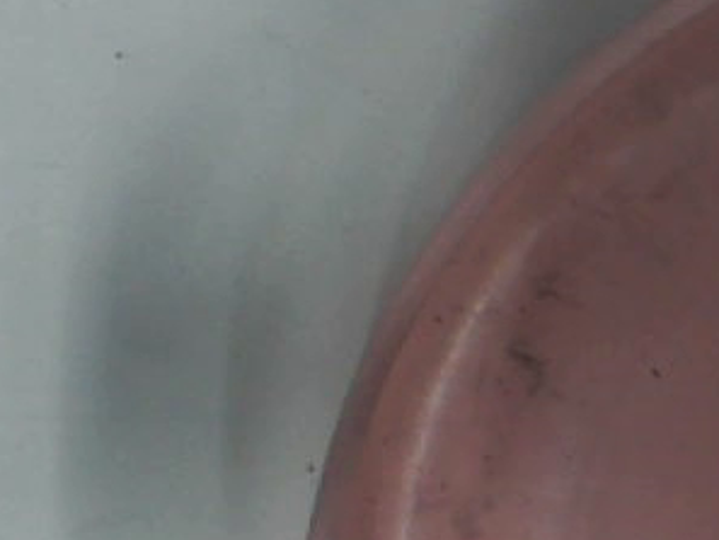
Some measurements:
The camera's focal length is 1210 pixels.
Operator: Estimate the distance from the camera to the pink plate seen at <606, 504>. (Unit: m) Leave out the unit.
Robot: 0.173
Operator: i need the depth for the spot at pixel <560, 422>
(Unit: m) Leave out the unit.
Robot: 0.170
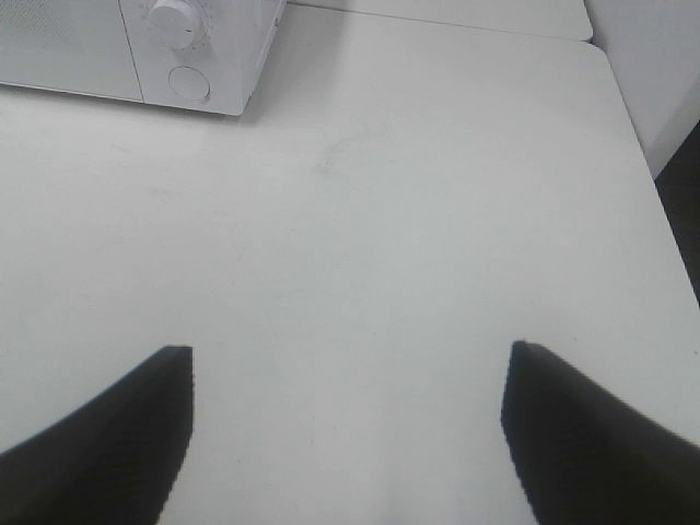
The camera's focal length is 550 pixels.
Operator: Estimate the distance from the camera to the microwave seen at <165, 56>. (Unit: m) Leave out the unit.
Robot: 0.469
Operator: i need the depth for the spot at pixel <384, 453>
(Unit: m) Leave out the unit.
Robot: 0.347
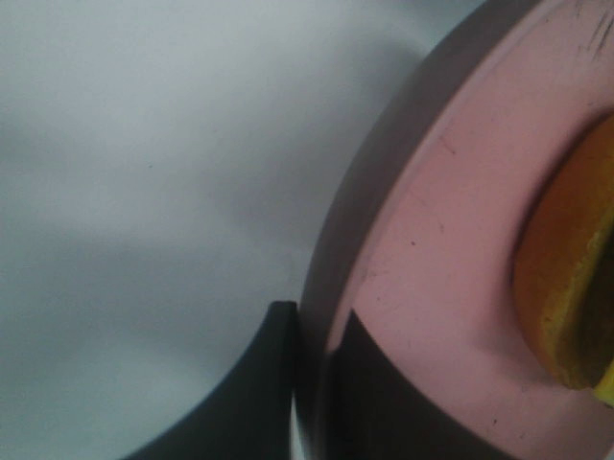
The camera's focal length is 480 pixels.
Operator: Estimate the distance from the camera to the pink plate seen at <460, 240>. (Unit: m) Leave out the unit.
Robot: 0.132
Operator: i need the depth for the spot at pixel <473, 155>
(Unit: m) Leave out the unit.
Robot: 0.122
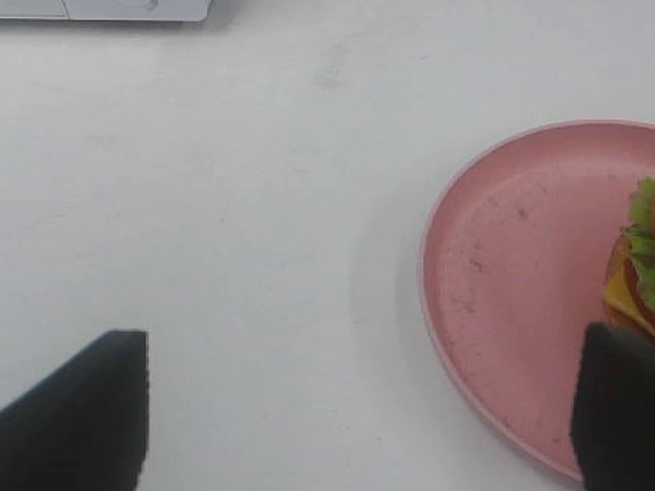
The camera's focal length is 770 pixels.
Operator: Estimate the distance from the camera to the spot at pixel <419, 128>. (Unit: m) Leave out the unit.
Robot: 0.468
Operator: i need the depth for the spot at pixel <253, 114>
(Unit: m) Leave out the unit.
Robot: 0.480
